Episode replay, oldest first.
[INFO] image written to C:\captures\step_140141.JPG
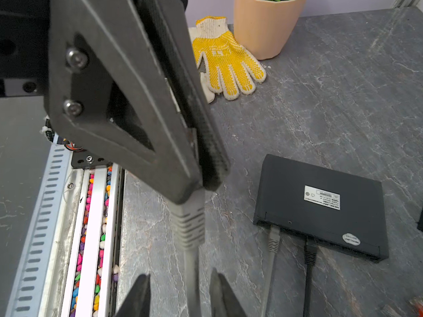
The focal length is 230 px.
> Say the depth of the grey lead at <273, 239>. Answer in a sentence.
Seen from the camera, the grey lead at <273, 239> lies at a depth of 0.301 m.
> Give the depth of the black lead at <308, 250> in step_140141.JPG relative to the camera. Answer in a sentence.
Relative to the camera, the black lead at <308, 250> in step_140141.JPG sits at a depth of 0.292 m.
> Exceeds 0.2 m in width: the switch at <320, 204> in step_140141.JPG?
no
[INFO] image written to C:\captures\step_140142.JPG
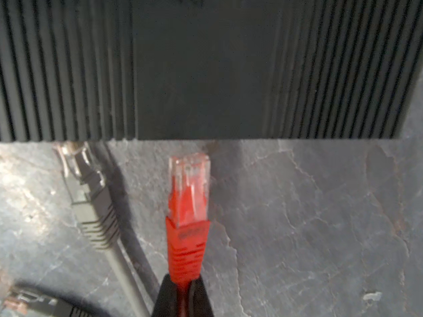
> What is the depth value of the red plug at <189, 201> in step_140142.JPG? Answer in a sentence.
The camera is separated from the red plug at <189, 201> in step_140142.JPG by 0.073 m.
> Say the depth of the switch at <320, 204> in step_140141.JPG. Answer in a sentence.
The range from the camera to the switch at <320, 204> in step_140141.JPG is 0.311 m.
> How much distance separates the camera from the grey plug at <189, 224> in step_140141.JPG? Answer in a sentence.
The distance from the camera to the grey plug at <189, 224> in step_140141.JPG comes out to 0.086 m.
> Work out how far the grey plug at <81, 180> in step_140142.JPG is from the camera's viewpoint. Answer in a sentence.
As far as I can tell, the grey plug at <81, 180> in step_140142.JPG is 0.081 m from the camera.
